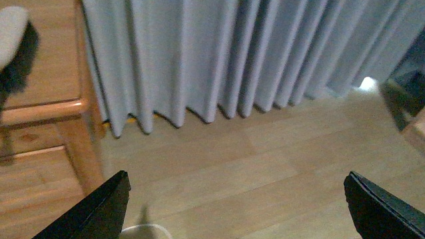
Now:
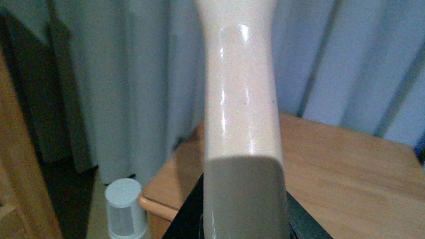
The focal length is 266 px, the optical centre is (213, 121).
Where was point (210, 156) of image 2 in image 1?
moved
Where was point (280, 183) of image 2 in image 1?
on the gripper
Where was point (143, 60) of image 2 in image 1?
out of view
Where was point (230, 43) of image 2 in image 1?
out of view
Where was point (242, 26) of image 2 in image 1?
out of view
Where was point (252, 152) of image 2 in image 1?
out of view
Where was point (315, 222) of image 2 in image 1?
on the gripper
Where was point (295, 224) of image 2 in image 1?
on the gripper
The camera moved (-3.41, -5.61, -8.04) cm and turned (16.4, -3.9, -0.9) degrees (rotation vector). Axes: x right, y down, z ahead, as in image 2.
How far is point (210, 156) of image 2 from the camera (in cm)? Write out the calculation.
Match in image 1: it moved, so can't triangulate
Estimated depth ≈ 7.7 cm
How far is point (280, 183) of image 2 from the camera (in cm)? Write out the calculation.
Match in image 1: it moves with the camera, so can't triangulate
Estimated depth ≈ 7.4 cm
